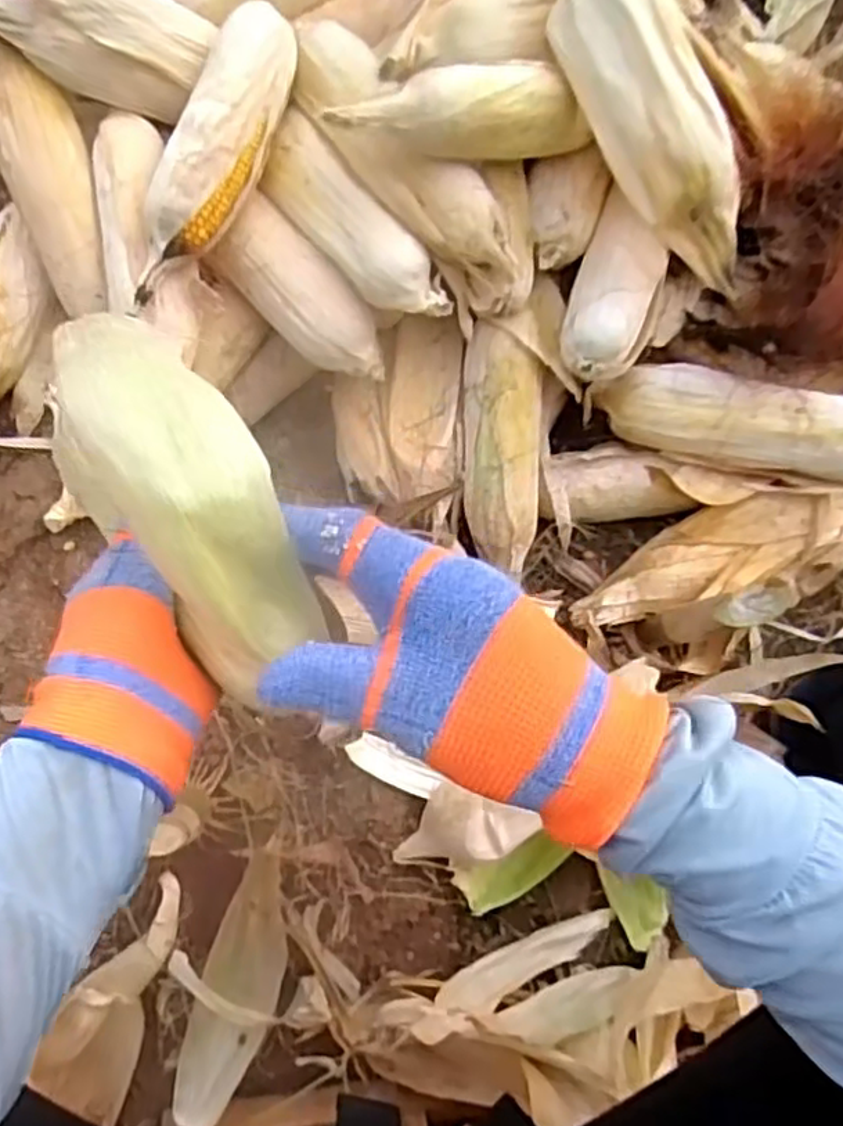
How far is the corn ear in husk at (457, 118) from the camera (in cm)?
55.9
